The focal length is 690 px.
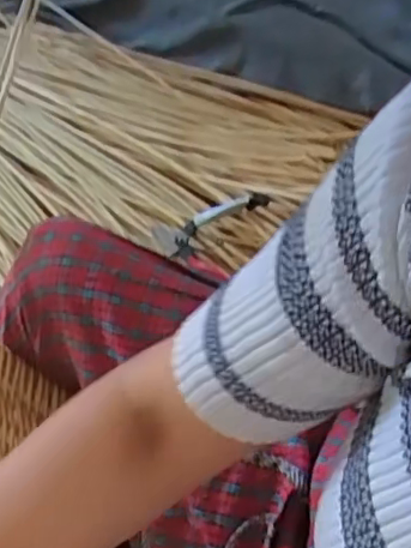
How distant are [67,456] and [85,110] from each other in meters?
0.929

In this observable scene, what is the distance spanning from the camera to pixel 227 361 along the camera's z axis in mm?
330

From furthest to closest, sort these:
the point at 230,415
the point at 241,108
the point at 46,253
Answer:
the point at 241,108 → the point at 46,253 → the point at 230,415

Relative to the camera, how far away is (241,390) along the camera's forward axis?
329 millimetres

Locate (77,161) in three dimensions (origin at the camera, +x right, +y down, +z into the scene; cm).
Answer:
(-21.0, -18.4, 113.5)

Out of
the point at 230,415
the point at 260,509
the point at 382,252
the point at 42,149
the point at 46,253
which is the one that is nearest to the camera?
the point at 382,252

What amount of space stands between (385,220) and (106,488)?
0.684 ft

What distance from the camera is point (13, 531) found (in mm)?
351

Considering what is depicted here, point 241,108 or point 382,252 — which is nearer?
point 382,252

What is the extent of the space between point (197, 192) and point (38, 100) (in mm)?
347

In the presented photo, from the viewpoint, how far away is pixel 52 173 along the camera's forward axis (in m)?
1.132

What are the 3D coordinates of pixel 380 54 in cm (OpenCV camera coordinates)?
(32.7, -41.1, 133.1)

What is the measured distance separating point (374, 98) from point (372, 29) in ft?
0.494

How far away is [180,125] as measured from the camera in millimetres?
1193

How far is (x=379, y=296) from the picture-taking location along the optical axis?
0.906ft

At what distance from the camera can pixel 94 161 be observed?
113.7cm

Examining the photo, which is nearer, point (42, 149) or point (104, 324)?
point (104, 324)

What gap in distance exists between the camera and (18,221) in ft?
3.520

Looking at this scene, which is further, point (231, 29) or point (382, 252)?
point (231, 29)

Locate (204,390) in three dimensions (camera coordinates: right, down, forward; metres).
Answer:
(-0.001, 0.057, 0.340)

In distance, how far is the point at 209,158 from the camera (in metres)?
1.089

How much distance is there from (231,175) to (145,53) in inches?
19.39
